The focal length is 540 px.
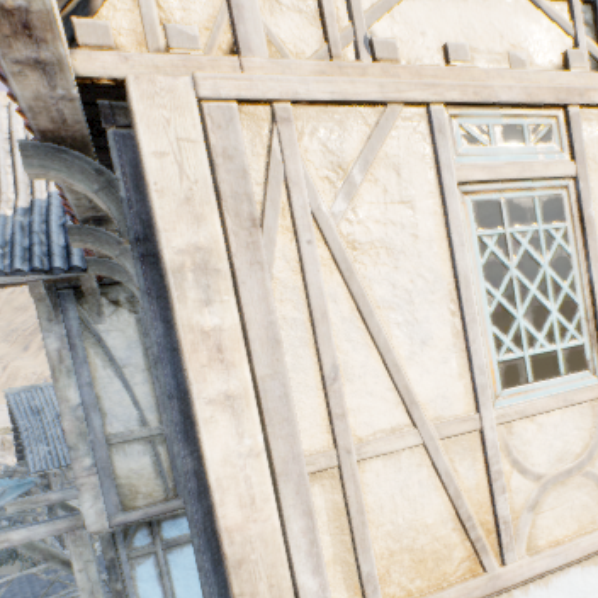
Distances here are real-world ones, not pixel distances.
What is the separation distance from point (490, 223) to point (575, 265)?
0.68m

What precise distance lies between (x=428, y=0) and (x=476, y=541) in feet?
10.6

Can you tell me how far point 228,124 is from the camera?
2925 mm

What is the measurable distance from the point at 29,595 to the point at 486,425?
61.5ft

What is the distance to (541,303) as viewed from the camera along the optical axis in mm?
3263

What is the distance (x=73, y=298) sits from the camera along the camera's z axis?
7.01 meters

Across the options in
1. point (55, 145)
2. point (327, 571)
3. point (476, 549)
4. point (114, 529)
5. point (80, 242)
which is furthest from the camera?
point (114, 529)

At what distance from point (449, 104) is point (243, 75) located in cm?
116

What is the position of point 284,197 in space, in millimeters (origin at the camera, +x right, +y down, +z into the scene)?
(-50, -496, 2976)

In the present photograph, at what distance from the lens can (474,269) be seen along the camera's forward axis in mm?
3184

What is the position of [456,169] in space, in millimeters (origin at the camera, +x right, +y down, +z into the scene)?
(926, -739, 3208)

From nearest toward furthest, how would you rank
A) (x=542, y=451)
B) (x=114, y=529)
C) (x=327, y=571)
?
(x=327, y=571) → (x=542, y=451) → (x=114, y=529)

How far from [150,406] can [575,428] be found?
5.26 m

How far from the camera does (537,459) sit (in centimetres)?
310

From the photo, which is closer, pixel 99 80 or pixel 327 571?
pixel 327 571

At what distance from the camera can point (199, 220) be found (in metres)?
2.86

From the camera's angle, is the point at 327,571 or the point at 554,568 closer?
the point at 327,571

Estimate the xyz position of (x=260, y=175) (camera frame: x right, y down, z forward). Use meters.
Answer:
(-0.17, -0.60, 2.97)

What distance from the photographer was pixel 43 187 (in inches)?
308

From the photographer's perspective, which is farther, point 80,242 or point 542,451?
point 80,242

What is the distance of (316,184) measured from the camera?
9.94 ft

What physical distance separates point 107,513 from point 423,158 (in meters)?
5.69

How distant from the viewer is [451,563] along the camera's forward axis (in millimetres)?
2868
